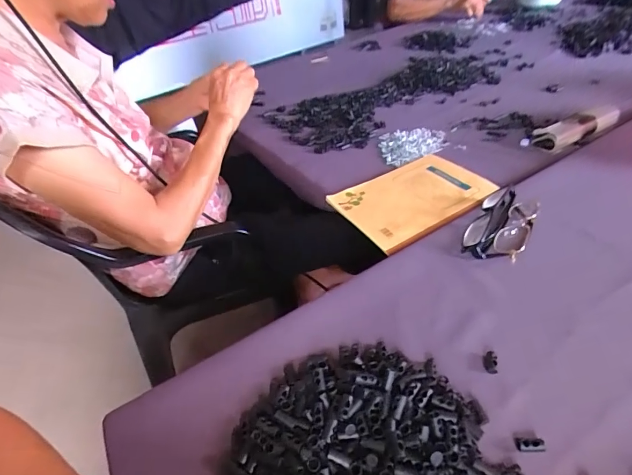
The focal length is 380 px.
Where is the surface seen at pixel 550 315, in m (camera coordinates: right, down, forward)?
(0.228, 0.076, 0.372)

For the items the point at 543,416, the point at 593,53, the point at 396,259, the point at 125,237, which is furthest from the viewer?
the point at 593,53

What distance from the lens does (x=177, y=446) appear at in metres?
0.311

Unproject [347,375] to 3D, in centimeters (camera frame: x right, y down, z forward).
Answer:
(2.6, 11.6, 32.0)

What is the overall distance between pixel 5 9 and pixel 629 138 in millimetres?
916

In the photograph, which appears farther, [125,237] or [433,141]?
[433,141]

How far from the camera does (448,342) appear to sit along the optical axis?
361mm

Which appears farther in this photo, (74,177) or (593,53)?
(593,53)

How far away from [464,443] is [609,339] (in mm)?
182

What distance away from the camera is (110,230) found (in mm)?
514

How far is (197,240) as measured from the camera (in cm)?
59.1

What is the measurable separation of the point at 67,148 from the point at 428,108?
68.3cm

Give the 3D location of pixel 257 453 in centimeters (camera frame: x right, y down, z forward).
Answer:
(-4.5, 16.4, 29.0)

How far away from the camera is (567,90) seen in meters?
0.820

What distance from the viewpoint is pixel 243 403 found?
0.335 meters

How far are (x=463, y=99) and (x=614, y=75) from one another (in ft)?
1.195

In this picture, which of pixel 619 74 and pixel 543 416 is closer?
pixel 543 416

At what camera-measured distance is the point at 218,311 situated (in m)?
0.758

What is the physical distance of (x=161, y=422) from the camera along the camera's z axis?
326mm

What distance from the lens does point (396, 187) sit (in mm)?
578

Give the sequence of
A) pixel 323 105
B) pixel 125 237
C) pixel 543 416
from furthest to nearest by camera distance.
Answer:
1. pixel 323 105
2. pixel 125 237
3. pixel 543 416

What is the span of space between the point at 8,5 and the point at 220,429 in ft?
1.798

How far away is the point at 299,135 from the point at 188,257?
0.331 m
